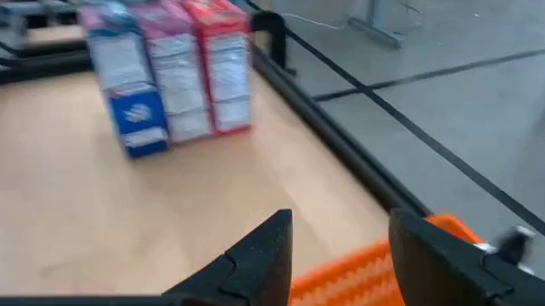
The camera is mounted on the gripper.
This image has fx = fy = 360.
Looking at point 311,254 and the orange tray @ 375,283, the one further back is point 311,254.
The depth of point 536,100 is 212 cm.
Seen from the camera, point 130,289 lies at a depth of 25 cm.
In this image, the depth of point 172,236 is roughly 28 cm.
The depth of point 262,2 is 335 cm.
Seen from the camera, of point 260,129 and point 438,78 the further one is point 438,78.
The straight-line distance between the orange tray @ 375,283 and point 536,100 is 252 cm.
